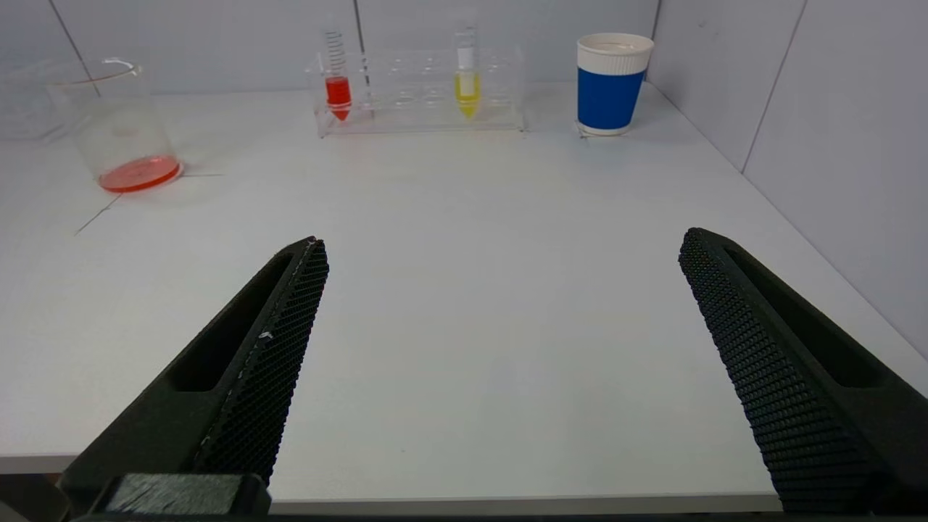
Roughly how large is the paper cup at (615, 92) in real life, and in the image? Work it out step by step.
True size ≈ 10.9 cm
Opposite edges: (615, 33), (615, 134)
Size in pixels = 134 - 33 = 101 px
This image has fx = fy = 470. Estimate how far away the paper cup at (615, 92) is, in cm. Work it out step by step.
Distance = focal length · true size / size in pixels = 470 · 10.9 / 101 = 50.7 cm
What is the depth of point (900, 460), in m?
0.06
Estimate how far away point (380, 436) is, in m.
0.24
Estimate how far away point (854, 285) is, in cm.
32.2
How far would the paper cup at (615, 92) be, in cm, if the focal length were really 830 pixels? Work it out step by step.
Distance = focal length · true size / size in pixels = 830 · 10.9 / 101 = 89.6 cm
